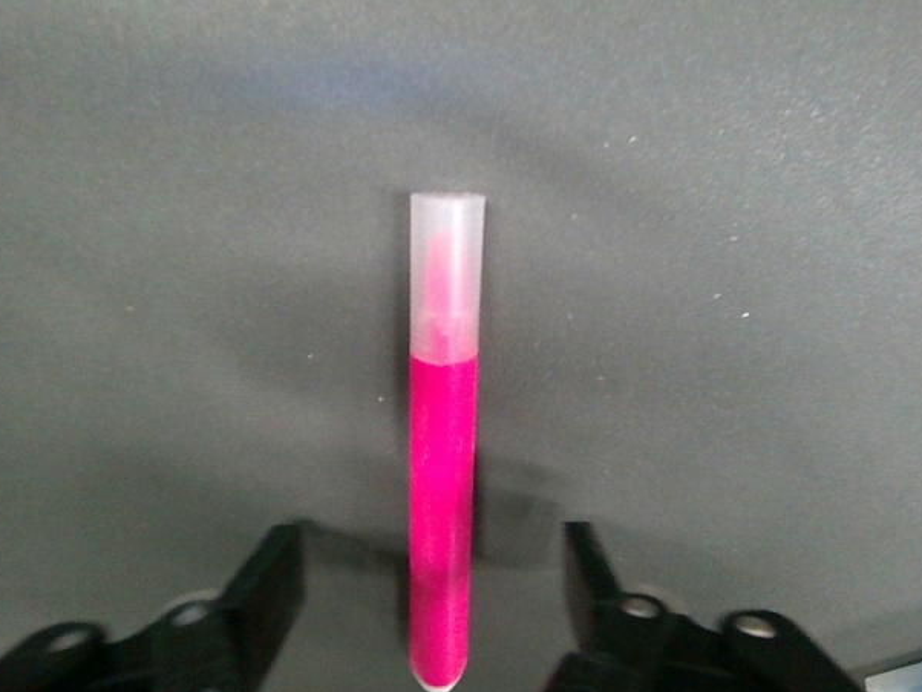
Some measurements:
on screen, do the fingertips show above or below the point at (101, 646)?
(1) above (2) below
1
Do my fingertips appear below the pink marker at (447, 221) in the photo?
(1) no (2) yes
2
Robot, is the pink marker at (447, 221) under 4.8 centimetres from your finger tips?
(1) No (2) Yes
1
